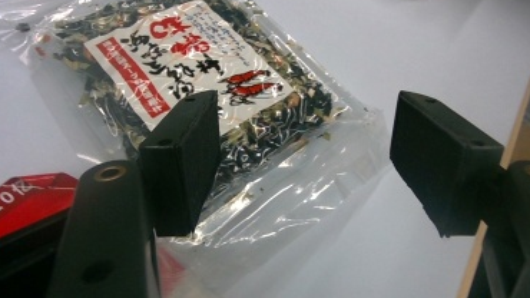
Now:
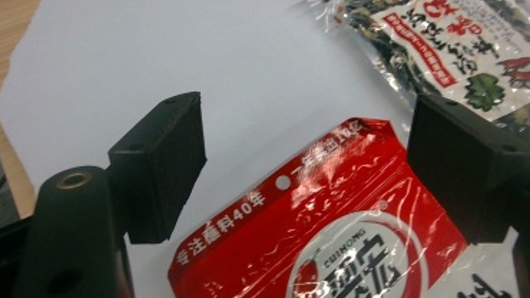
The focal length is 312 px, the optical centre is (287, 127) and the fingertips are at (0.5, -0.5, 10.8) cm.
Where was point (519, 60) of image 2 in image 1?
[244, 75]
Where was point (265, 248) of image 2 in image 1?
out of view
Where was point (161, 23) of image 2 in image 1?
out of view
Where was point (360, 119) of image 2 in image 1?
[23, 178]
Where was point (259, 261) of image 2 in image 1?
out of view
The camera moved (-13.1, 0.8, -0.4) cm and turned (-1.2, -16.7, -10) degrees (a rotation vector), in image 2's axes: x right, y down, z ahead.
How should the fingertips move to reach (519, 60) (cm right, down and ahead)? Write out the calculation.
Same point in image 1: (244, 75)
Lens distortion: small
Without the rotation = (244, 75) rotated by (1.2, 16.7, 10) degrees = (346, 69)
Disparity in x = 346 - 519 = -173 px
Pixels from centre = 346 - 287 = 59 px
Depth = (focal length * move right - pixels from centre * move ahead) / disparity = (312 * (-13.1) - 59 * (-0.4)) / (-173) = (-4087.2 - (-23.6)) / (-173) = -4063.6 / (-173) = 23.5 cm
Right of the camera = (x - centre x) * depth / focal length = (519 - 287) * 23.5 / 312 = 17.5 cm
Down from the camera = (y - centre y) * depth / focal length = (60 - 127) * 23.5 / 312 = -5.0 cm
Offset = (right, down, depth) - fingertips = (17.5, -5.0, 23.5) - (0.5, -0.5, 10.8) = (17.0, -4.5, 12.7) cm
Would the fingertips close on that exact spot? no
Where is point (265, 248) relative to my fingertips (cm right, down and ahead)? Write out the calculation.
Same point in image 1: out of view, so can't triangulate
Depth by eye ~ 16.2 cm
Right of the camera = (x - centre x) * depth / focal length = (265 - 287) * 16.2 / 312 = -1.1 cm
Down from the camera = (y - centre y) * depth / focal length = (248 - 127) * 16.2 / 312 = 6.3 cm
Offset = (right, down, depth) - fingertips = (-1.1, 6.3, 16.2) - (0.5, -0.5, 10.8) = (-1.6, 6.8, 5.4) cm
Would the fingertips close on that exact spot? no
